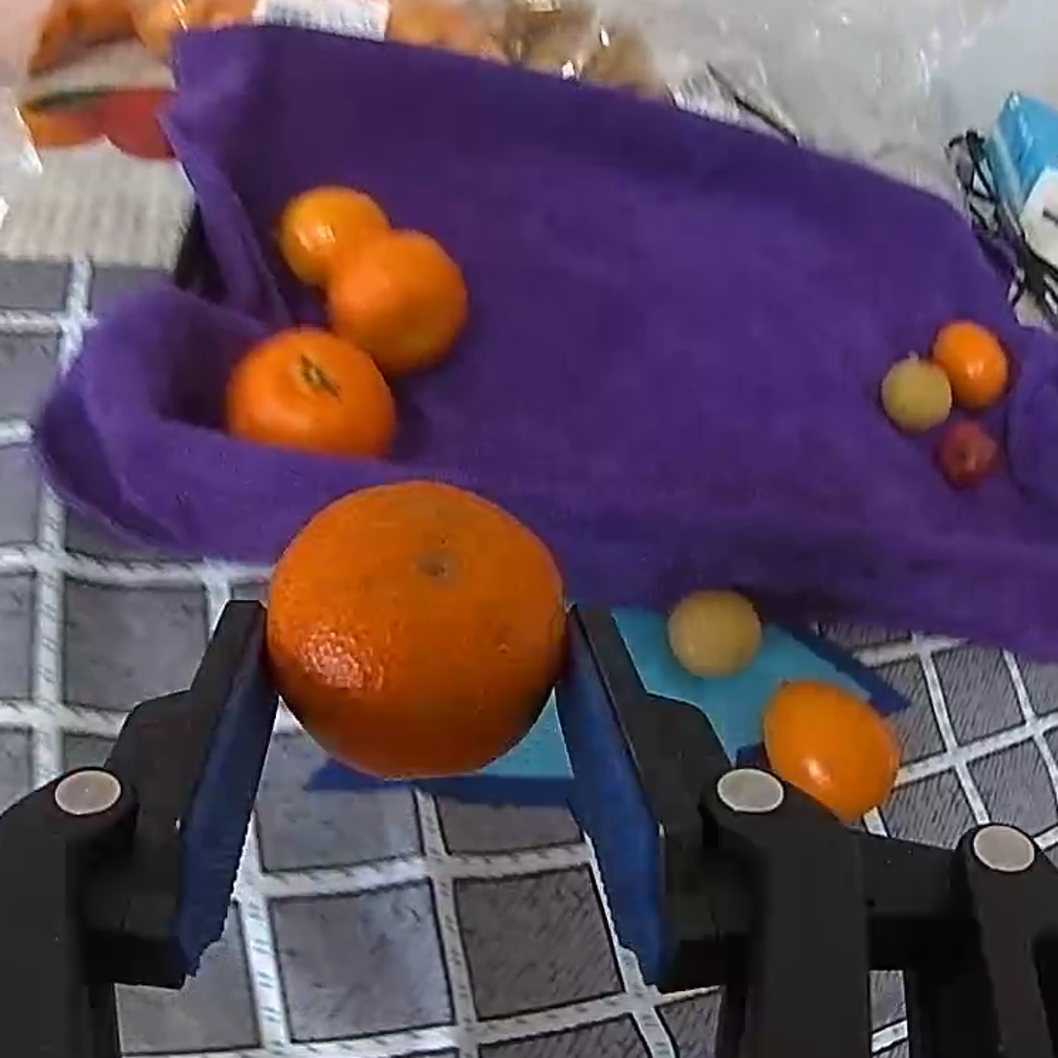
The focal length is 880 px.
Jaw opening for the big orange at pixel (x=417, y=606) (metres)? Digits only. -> 0.037
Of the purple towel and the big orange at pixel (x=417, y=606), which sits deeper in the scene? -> purple towel
